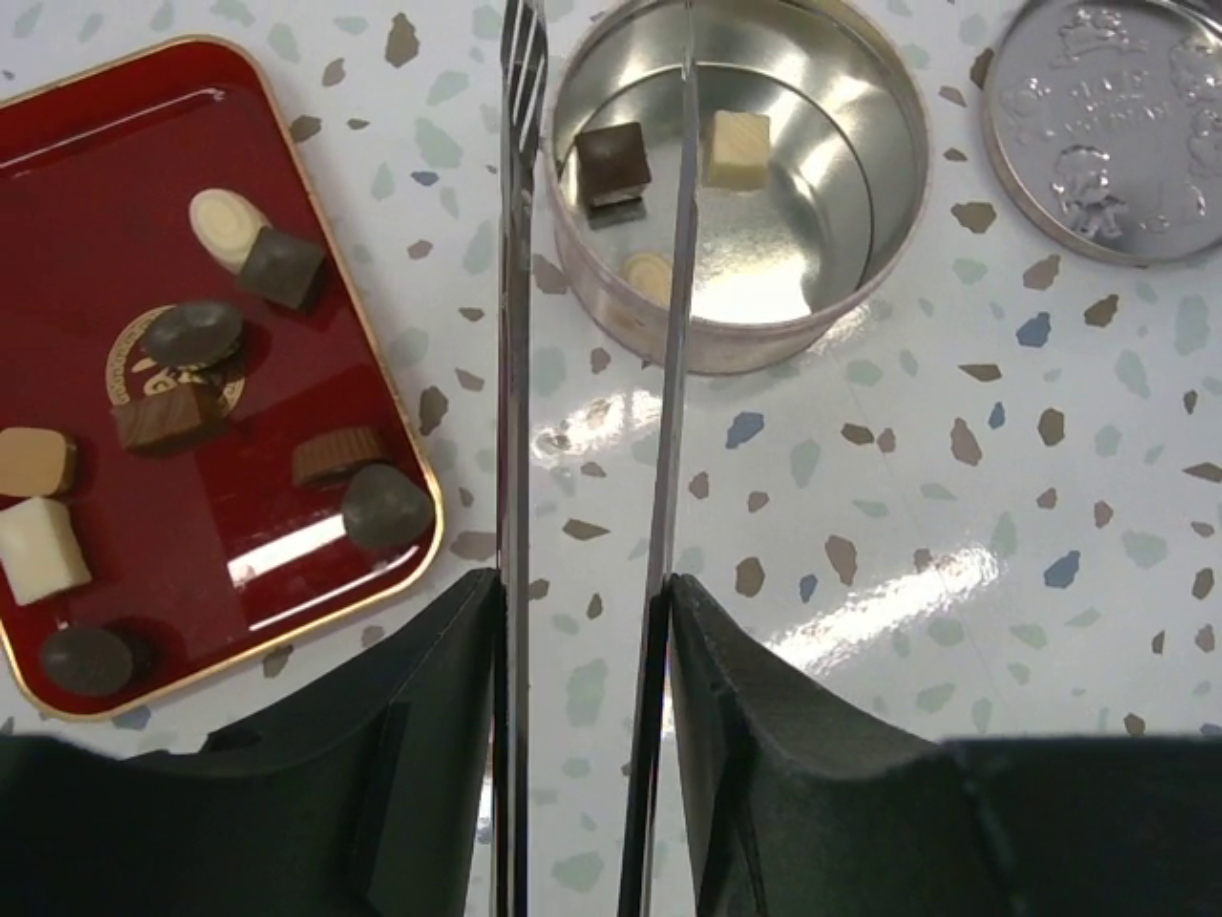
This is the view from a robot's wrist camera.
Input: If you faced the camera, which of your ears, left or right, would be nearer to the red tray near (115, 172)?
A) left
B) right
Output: B
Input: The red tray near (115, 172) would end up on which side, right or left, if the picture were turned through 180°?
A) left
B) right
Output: B
